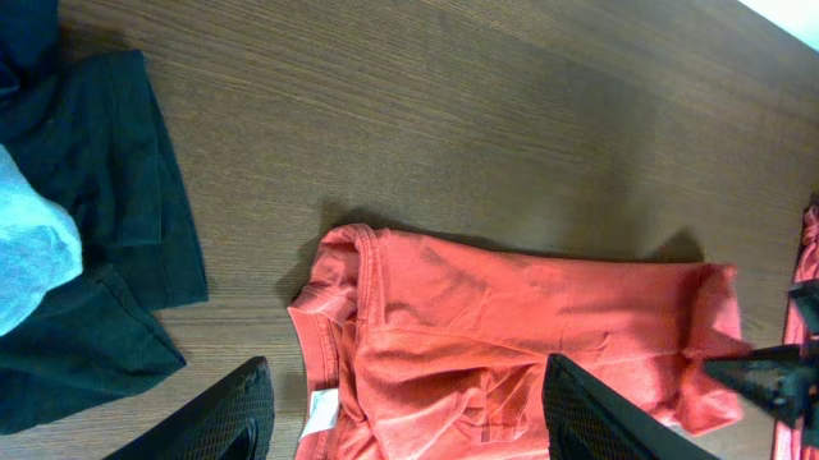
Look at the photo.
The distance from the fingertips to the white tag is 25 centimeters.
From where the picture was taken, the light grey-blue cloth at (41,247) is about 20 centimeters away.
Laterally, the light grey-blue cloth lies away from the gripper tips by 18 centimeters left.
